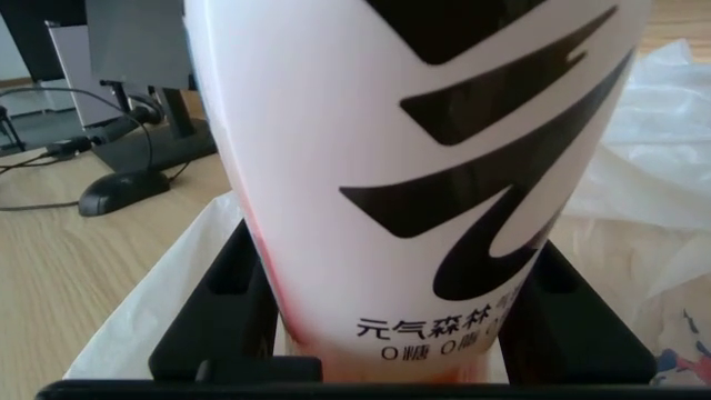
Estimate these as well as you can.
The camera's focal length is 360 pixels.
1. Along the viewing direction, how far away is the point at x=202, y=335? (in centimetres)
7.0
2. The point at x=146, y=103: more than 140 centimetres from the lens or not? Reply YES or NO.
NO
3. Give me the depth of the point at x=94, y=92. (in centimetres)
97.6
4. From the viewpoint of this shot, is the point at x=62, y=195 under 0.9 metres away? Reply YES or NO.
YES
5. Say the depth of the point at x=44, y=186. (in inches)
18.1
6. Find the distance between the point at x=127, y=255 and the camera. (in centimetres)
26.3
